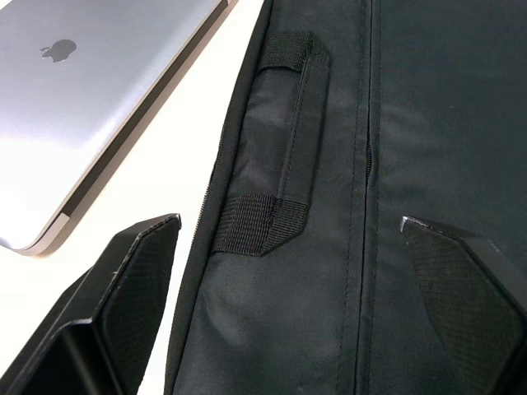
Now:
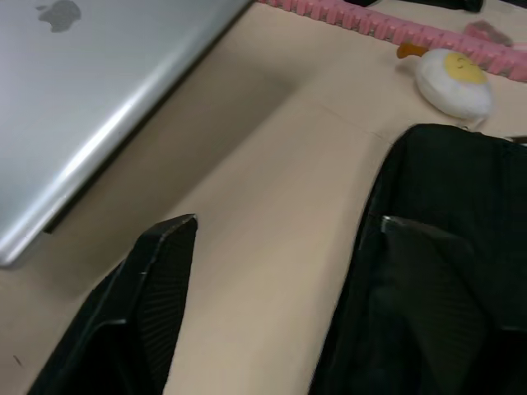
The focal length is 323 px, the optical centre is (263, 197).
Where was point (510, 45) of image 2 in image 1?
out of view
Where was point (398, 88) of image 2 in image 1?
out of view
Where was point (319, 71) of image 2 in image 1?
out of view
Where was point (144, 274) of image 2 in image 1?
on the gripper
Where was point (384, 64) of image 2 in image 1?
out of view
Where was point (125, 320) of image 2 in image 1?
on the gripper
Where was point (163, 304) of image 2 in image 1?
on the gripper
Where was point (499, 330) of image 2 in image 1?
on the gripper
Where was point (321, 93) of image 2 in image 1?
out of view
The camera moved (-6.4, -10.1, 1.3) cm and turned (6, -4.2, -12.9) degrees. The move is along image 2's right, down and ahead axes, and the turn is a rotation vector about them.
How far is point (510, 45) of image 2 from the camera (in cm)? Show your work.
In image 1: out of view, so can't triangulate
Depth by eye ≈ 41.7 cm
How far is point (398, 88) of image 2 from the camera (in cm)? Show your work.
In image 1: out of view, so can't triangulate
Depth by eye ≈ 36.6 cm
